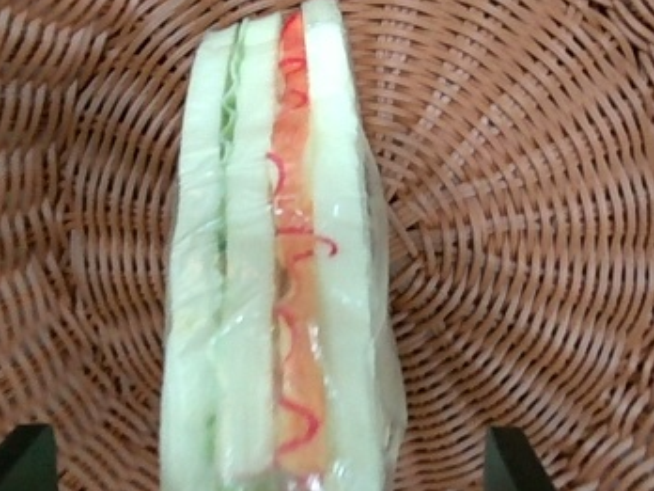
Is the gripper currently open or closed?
The gripper is open, with its two dark fingers set apart at the lower corners of the view.

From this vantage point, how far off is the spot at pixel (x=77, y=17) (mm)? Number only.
232

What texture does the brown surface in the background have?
It has a woven, wicker-like texture made of interlaced brown strands.

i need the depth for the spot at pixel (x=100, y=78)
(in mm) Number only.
252

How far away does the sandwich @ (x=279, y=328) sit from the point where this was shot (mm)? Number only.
164

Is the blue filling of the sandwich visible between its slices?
No blue filling is visible, as the sandwich instead shows an orange-red layer and a green layer between its pale slices.

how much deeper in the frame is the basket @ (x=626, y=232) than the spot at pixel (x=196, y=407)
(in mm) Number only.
85

